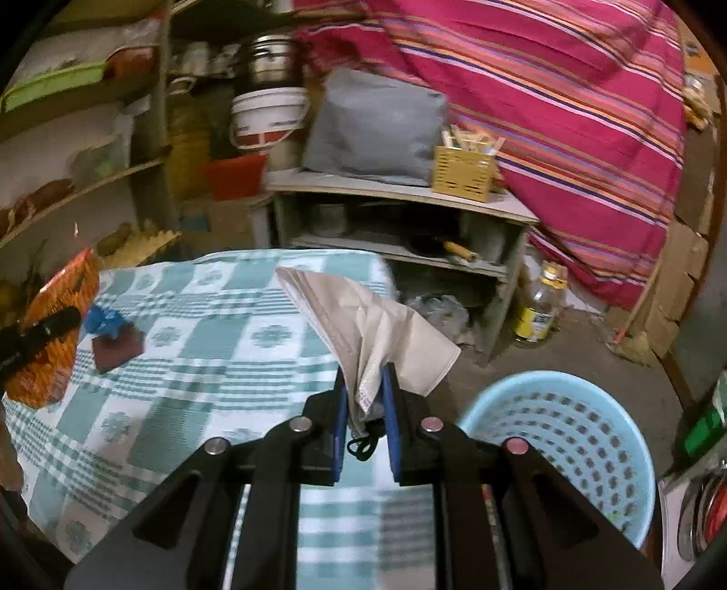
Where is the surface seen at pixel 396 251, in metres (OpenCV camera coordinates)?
(0.098, -0.141, 0.839)

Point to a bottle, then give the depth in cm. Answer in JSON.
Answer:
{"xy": [541, 309], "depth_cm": 90.9}

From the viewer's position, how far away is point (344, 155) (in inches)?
32.02

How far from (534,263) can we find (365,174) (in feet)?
2.736

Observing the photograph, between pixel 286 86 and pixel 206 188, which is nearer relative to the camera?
pixel 286 86

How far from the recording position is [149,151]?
608 millimetres

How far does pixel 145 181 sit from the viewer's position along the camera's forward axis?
686 millimetres

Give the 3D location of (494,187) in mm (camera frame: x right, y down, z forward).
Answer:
(423, -361, 790)

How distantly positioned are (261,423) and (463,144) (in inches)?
29.18

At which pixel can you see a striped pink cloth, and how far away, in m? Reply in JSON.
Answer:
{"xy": [568, 114], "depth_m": 0.659}

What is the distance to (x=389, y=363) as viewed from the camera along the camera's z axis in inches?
4.68

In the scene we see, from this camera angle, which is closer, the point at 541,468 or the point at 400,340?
the point at 541,468

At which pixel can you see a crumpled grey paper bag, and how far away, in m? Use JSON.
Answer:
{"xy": [364, 318], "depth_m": 0.130}

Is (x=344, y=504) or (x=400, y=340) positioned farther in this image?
(x=344, y=504)

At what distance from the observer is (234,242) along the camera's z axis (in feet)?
2.421

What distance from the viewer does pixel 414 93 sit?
61.0 cm

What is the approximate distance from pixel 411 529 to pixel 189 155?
1.127 meters

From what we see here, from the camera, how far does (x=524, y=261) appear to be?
1080 mm

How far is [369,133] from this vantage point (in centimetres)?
70.2

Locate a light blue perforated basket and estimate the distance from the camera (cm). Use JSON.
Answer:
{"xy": [559, 440], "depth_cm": 25.8}

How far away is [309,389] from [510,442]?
0.733 feet
